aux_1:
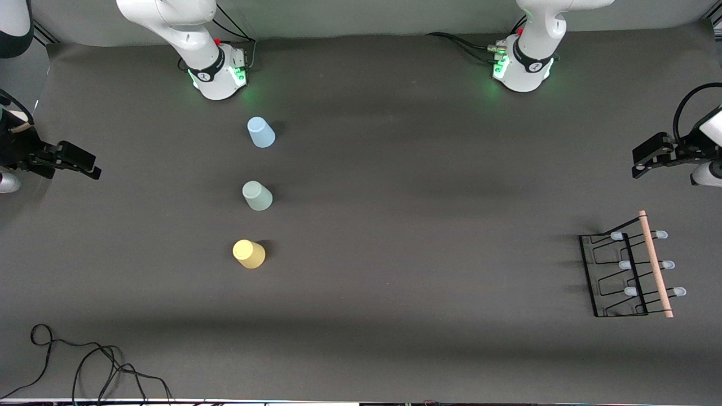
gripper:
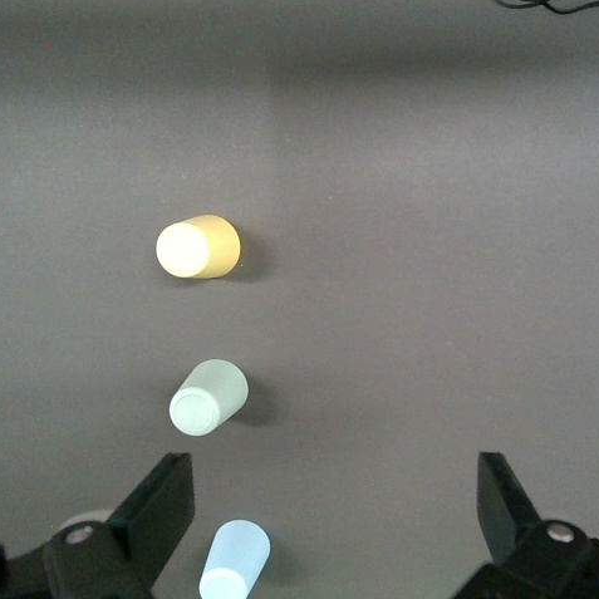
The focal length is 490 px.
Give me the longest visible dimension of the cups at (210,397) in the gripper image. 103 millimetres.
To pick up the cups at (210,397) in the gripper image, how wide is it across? 64 millimetres.
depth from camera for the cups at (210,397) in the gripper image 526 millimetres.
